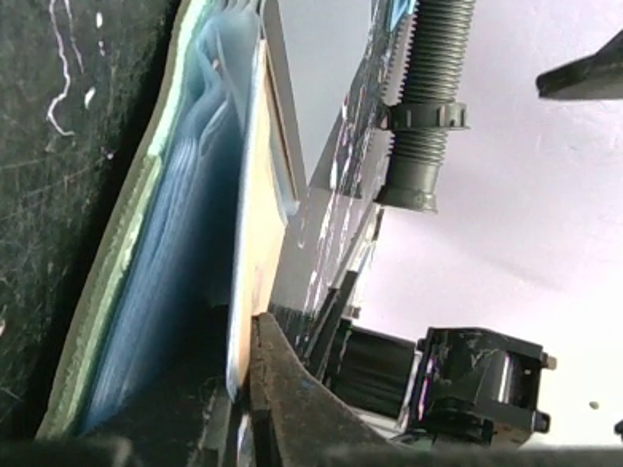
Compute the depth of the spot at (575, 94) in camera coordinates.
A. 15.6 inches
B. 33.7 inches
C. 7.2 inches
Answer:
C
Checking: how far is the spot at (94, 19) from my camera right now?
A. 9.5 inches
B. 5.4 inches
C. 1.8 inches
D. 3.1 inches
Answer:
D
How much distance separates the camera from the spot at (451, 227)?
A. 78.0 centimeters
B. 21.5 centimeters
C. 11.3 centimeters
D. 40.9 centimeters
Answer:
A
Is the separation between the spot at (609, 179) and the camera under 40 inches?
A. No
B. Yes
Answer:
B
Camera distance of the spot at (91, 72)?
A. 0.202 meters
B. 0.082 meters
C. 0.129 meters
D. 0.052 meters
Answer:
B
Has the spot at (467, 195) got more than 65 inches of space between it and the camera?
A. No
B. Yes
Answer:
A
